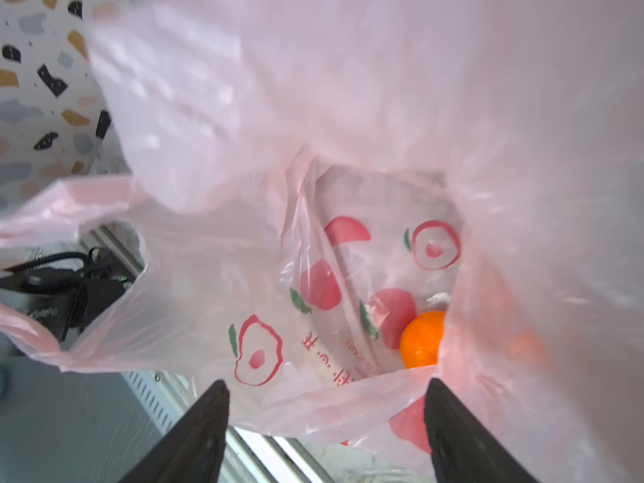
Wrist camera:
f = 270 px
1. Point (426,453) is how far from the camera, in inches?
Approximately 8.5 in.
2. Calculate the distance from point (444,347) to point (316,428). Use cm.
Approximately 9.7 cm.
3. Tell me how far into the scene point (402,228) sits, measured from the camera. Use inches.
Approximately 10.7 in.
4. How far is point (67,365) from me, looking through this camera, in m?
Approximately 0.154 m.
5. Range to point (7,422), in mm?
Approximately 527 mm.
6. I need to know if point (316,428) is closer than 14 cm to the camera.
Nope.
